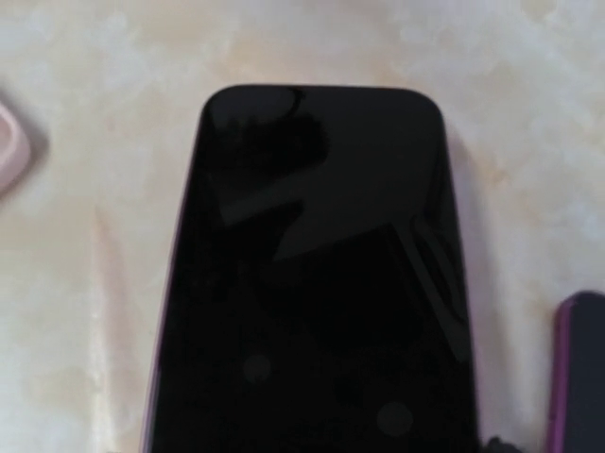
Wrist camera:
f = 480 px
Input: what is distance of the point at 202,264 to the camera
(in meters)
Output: 0.109
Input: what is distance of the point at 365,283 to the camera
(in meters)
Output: 0.107
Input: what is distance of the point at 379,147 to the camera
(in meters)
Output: 0.125
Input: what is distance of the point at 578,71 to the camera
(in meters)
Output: 0.198
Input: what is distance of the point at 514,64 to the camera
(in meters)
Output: 0.195
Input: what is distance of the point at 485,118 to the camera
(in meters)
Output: 0.178
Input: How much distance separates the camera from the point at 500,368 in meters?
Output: 0.134
